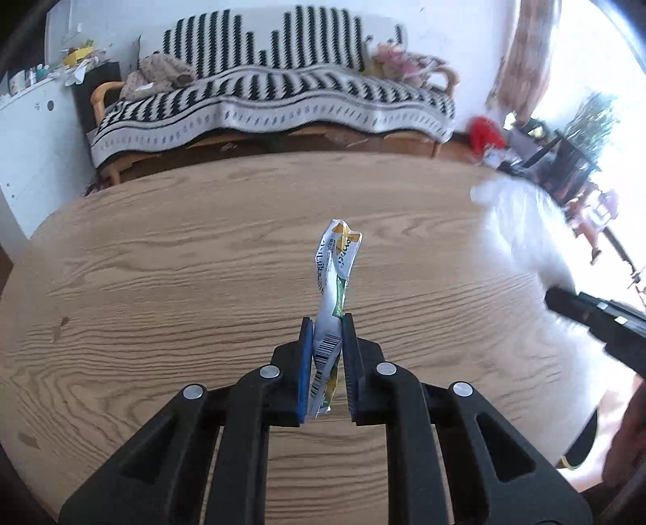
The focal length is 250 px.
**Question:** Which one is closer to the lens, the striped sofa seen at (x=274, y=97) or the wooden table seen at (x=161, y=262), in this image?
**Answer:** the wooden table

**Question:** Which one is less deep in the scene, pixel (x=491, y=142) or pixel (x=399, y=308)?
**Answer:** pixel (x=399, y=308)

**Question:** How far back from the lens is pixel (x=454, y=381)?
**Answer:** 16.9 cm

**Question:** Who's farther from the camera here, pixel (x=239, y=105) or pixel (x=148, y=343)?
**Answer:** pixel (x=239, y=105)

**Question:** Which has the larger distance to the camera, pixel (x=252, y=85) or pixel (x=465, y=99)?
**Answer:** pixel (x=465, y=99)

